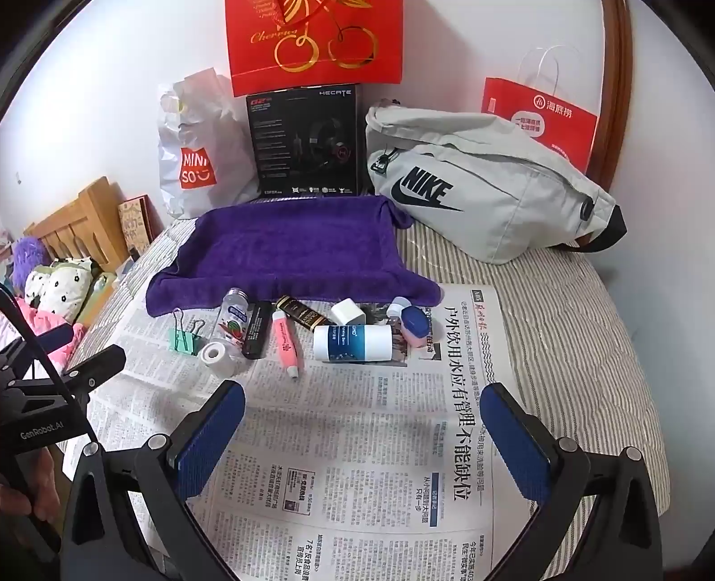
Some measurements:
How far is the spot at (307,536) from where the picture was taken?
Its depth is about 5.8 in.
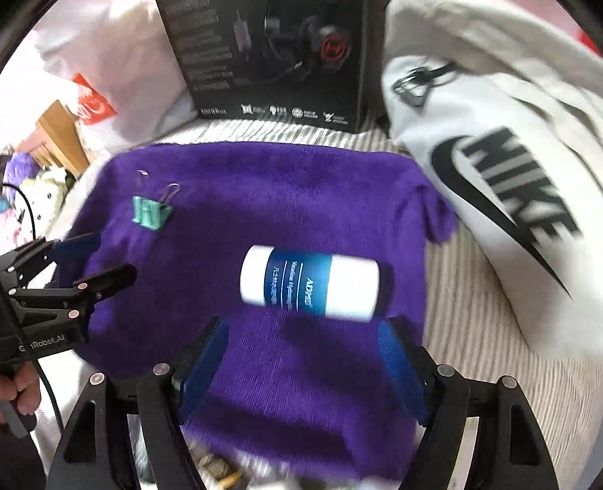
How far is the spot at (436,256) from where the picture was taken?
Its depth is about 6.5 in.
